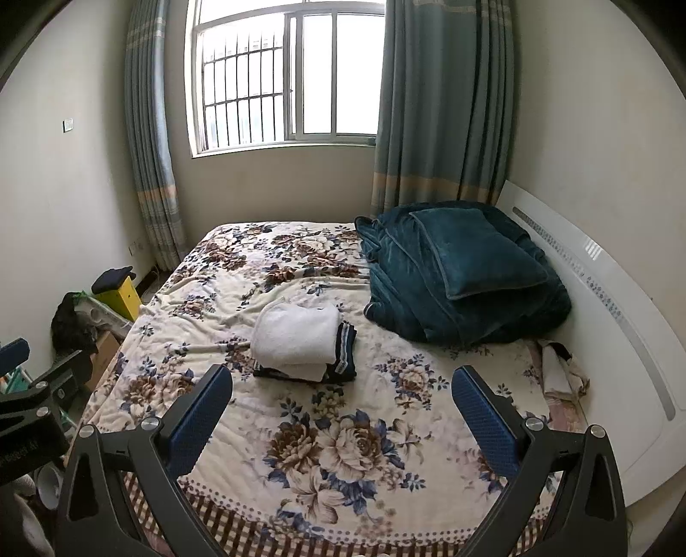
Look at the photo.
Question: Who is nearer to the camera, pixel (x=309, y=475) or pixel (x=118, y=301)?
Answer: pixel (x=309, y=475)

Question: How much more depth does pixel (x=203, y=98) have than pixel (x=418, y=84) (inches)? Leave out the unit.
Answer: 11.3

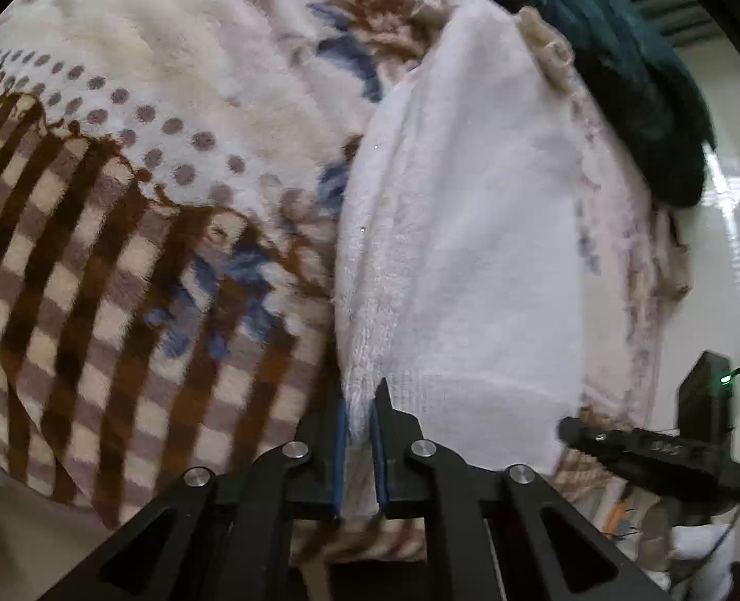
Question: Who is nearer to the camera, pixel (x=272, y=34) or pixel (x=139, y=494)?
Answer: pixel (x=139, y=494)

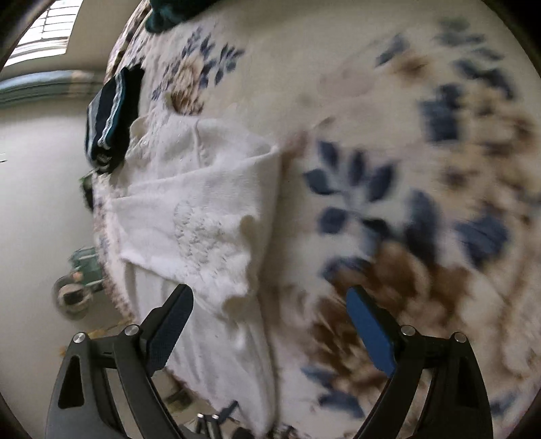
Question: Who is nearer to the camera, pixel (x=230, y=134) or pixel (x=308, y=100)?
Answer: pixel (x=308, y=100)

